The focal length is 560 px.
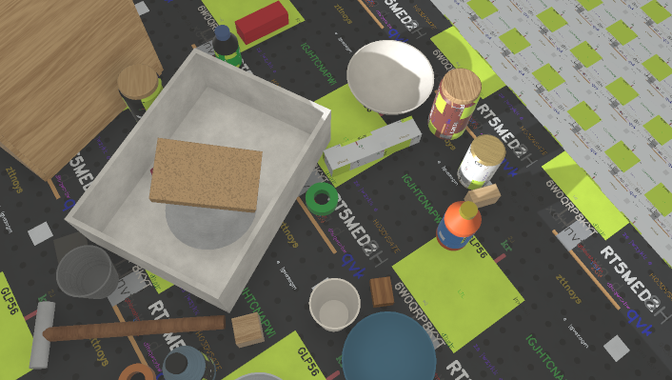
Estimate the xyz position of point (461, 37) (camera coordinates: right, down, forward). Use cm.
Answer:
(28.8, -35.0, 128.0)

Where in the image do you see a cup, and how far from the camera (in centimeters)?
(334, 304), 103.3 centimeters

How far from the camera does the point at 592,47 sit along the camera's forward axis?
7.549 feet

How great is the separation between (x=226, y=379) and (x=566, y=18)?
209.5 cm

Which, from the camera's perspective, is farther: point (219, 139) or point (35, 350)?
point (219, 139)

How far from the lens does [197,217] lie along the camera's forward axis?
1.091 metres

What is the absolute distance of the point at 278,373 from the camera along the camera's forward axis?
98.8cm

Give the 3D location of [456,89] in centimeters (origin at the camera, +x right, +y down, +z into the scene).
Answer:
(22.5, -18.9, 104.3)

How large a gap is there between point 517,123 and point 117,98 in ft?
2.732

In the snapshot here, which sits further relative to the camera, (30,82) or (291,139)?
(291,139)

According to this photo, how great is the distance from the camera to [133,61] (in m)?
1.126

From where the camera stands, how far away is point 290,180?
3.321ft

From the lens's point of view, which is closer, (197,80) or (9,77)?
(9,77)

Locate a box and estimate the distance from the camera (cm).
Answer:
(371, 146), 112.4 cm

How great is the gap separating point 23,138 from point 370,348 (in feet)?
2.336

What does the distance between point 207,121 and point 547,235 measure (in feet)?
2.386

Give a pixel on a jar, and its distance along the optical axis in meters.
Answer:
(139, 88), 1.063 meters

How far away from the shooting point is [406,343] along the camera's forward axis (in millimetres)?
1005

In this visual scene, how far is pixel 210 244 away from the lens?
1.057 meters

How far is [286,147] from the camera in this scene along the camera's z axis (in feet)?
3.799

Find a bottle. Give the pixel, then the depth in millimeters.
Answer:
[188,369], 859 millimeters
